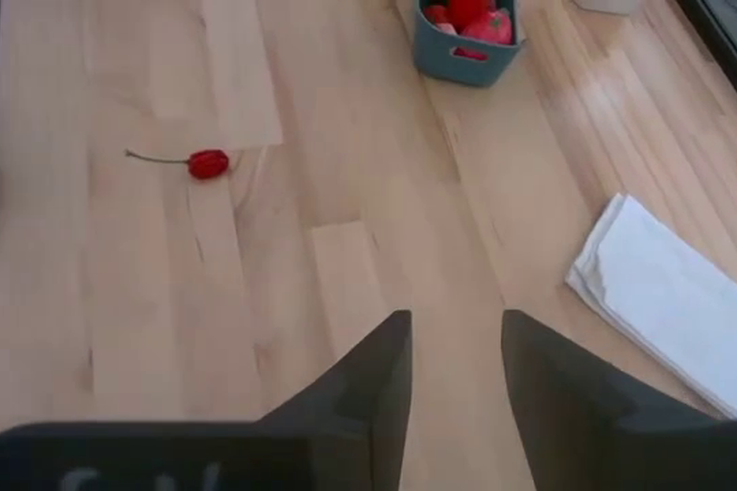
[request] Sideways move to line up with the green stem seen at (128, 152), please.
[reply] 22.9 centimeters left
[request] The green stem seen at (128, 152): how far in front of the fingers, along the direction the hand points?
[reply] roughly 23.6 centimeters
